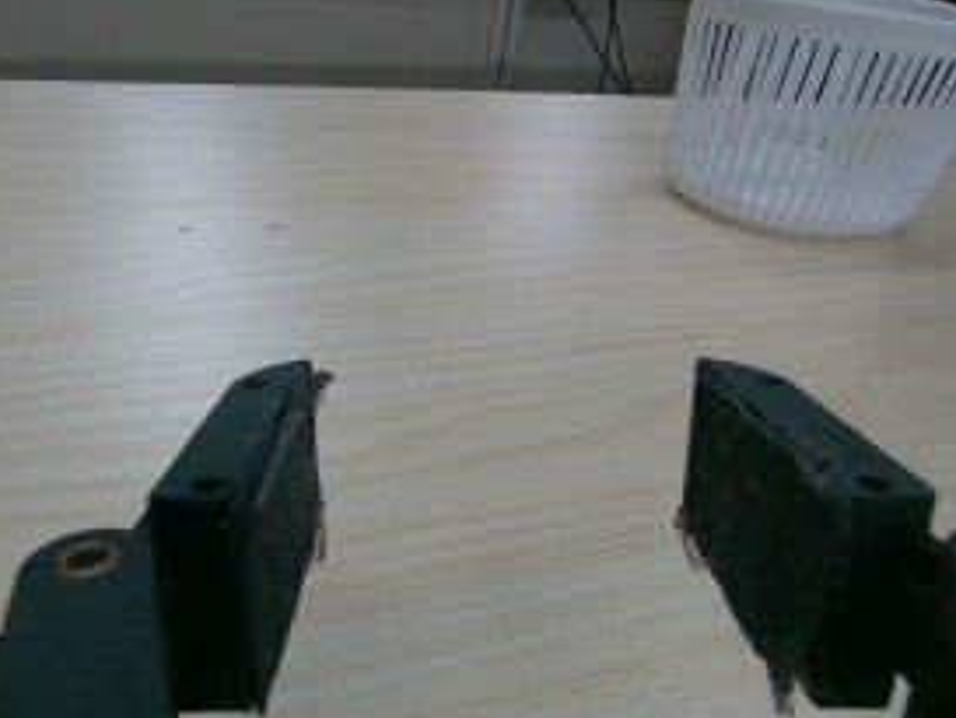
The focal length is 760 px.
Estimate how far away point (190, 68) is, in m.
1.50
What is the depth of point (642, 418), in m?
0.23
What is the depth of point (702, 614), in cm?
16.7
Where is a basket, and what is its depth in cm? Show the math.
Pixel: (842, 113)
Opposite edges: (689, 10), (943, 165)
Apparent span = sqrt((943 - 689)**2 + (165 - 10)**2) = 298 px
Actual span ~ 13.5 cm
Distance = focal length * actual span / apparent span = 760 * 13.5 / 298 = 34.4 cm
